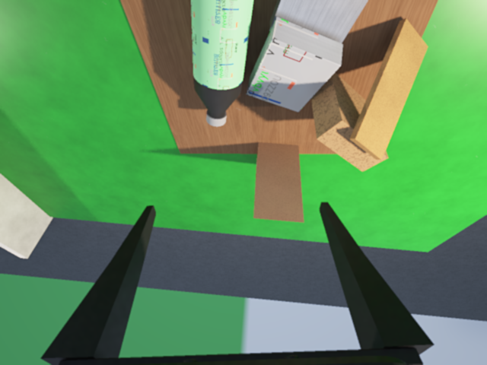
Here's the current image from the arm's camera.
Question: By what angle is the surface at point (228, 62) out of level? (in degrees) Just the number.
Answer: 26

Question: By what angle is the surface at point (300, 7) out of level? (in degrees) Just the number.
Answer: 0

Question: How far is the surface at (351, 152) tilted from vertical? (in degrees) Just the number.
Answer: 90

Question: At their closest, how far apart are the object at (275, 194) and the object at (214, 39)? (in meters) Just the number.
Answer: 0.087

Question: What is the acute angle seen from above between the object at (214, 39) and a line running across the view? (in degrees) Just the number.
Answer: 83

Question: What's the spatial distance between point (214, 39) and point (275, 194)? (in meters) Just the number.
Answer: 0.224

